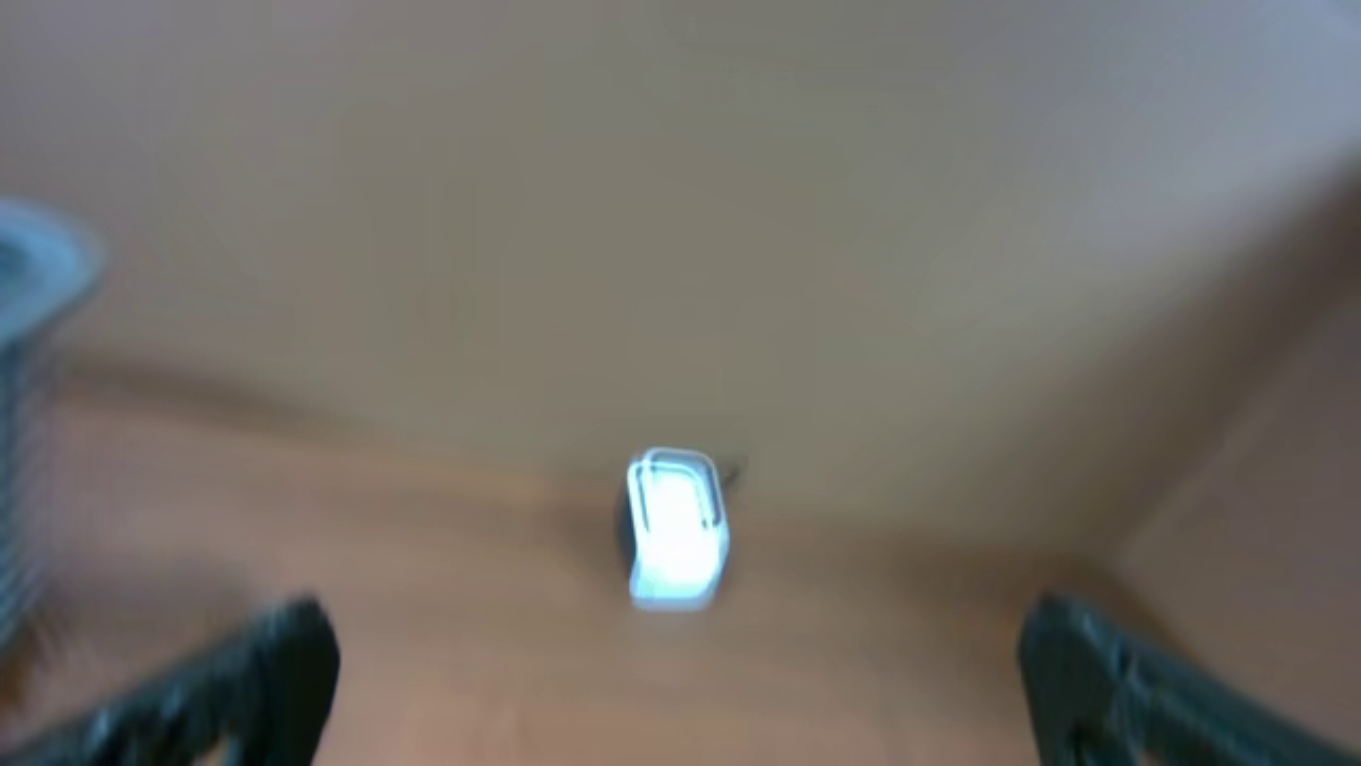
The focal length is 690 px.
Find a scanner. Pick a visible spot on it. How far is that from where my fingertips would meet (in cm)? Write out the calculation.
Where the fingertips would meet: at (674, 629), depth ≈ 9.5 cm
Scanner: at (679, 528), depth ≈ 69.0 cm
Forward = object depth − fingertip depth = 69.0 − 9.5 = 59.5 cm
Right of the fingertips ≈ -0.1 cm
Down from the fingertips ≈ 11.0 cm
Straight-line distance = √(forward² + right² + down²) = √(59.5² + (-0.1)² + 11.0²) = 60.5 cm
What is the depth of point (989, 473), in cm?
91.7
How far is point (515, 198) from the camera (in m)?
0.620
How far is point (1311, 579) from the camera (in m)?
0.821
